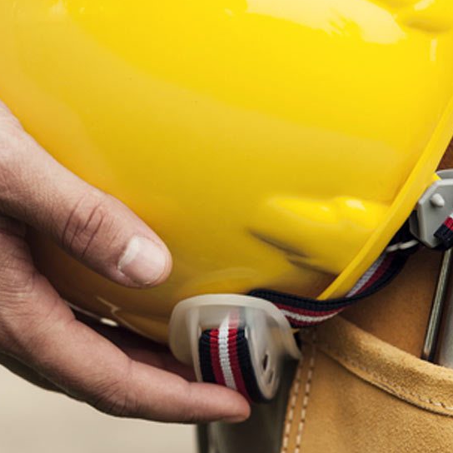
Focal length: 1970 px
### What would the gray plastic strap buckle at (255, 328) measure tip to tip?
5 centimetres.

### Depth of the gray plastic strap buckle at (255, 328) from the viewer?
67 centimetres.

